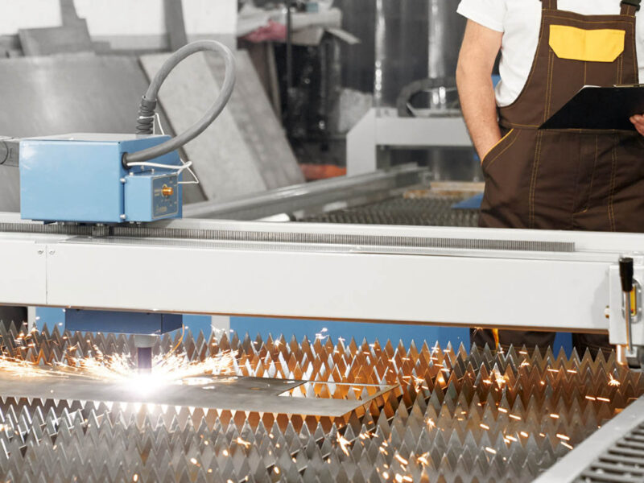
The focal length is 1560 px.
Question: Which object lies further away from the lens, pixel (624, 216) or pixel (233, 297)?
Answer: Pixel (624, 216).

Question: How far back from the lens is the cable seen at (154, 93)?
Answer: 3.57m.

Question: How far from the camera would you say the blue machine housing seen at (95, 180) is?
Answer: 3.41m.

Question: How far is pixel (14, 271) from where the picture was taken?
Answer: 3.37m.

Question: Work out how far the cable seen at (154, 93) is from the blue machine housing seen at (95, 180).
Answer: 0.28m.

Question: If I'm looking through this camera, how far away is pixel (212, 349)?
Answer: 3.63m.

